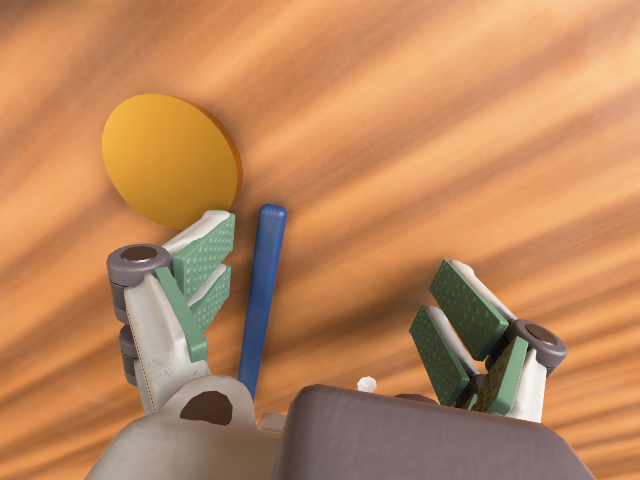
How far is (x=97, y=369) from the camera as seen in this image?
190mm

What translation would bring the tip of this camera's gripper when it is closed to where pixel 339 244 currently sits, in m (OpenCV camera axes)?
(0.005, -0.019, 0.004)

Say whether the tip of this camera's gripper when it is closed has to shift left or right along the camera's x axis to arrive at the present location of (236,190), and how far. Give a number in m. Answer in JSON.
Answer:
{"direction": "left", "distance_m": 0.045}

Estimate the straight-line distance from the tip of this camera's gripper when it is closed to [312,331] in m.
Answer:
0.050

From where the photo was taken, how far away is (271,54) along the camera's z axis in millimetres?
103

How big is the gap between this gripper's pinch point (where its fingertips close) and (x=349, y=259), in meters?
0.017

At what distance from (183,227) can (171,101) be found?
0.185 ft

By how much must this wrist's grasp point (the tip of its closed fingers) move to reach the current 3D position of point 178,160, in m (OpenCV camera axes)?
(-0.069, -0.057, -0.021)

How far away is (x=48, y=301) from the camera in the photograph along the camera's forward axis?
0.537 ft

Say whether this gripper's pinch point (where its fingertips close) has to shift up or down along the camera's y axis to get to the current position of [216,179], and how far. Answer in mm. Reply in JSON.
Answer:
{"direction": "up", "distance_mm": 50}

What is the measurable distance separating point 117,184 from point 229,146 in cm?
5.8

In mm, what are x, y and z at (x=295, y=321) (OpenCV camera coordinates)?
(-16, 52, 162)

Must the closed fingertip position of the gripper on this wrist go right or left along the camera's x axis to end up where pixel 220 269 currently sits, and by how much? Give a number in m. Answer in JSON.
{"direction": "left", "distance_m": 0.056}

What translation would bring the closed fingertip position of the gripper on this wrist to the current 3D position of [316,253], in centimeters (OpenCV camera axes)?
(-0.8, -1.4, 0.7)

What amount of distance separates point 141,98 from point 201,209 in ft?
0.163

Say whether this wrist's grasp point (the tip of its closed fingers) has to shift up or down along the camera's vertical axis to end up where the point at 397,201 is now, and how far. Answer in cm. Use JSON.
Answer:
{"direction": "up", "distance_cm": 4.1}

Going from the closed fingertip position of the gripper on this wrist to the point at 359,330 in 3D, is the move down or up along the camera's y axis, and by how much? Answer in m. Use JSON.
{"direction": "down", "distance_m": 0.037}

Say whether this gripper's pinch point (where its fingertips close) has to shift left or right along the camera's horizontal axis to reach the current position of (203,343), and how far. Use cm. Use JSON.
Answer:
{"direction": "left", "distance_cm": 3.1}

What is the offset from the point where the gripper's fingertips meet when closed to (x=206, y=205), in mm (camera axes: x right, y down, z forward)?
(-61, -38, -12)

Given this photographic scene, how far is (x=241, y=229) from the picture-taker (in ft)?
0.449
